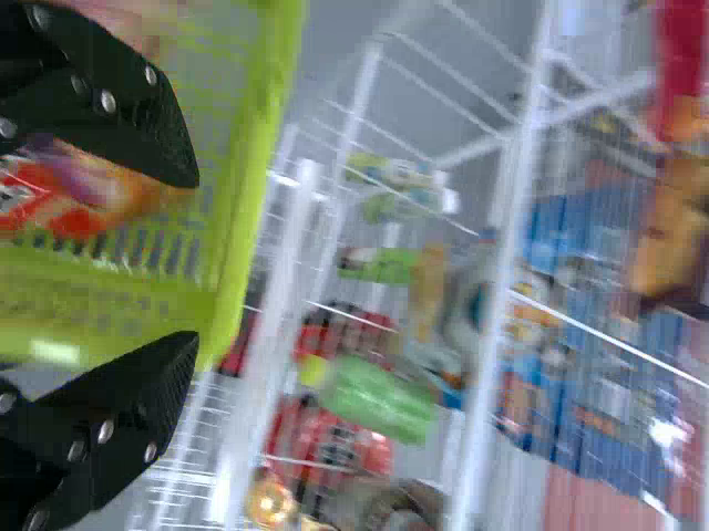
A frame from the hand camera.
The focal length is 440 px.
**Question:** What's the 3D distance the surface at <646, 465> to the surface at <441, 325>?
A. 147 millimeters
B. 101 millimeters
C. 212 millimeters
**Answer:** C

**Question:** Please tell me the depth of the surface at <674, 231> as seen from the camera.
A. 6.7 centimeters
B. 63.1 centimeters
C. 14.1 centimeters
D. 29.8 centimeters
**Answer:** D

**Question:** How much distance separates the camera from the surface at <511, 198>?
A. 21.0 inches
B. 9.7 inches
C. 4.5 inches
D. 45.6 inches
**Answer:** B

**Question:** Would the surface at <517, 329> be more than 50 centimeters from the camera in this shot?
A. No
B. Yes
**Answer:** A

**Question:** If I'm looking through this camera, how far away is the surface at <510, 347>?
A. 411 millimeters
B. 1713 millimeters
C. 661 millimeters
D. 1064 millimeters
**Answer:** A

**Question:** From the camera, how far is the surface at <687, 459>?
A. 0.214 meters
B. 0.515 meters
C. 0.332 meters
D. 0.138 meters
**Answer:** C

